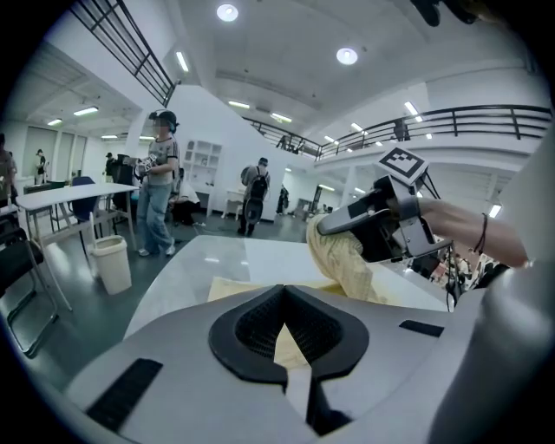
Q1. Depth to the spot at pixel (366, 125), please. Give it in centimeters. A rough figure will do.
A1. approximately 493cm

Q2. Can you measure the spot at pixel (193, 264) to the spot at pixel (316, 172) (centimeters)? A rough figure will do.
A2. approximately 602cm

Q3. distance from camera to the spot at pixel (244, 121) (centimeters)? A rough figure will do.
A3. approximately 317cm

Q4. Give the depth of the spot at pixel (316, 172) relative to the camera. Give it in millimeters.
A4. approximately 5575mm

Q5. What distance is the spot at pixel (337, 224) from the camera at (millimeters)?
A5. approximately 176mm

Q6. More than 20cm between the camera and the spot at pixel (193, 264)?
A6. yes

